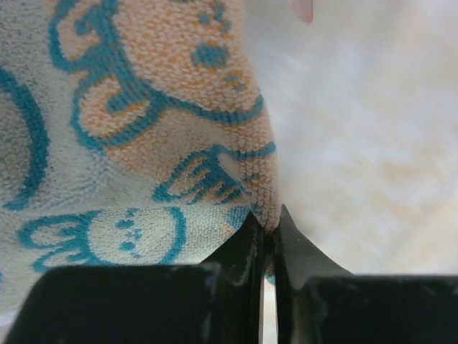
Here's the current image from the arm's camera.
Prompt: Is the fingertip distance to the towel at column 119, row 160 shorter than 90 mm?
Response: yes

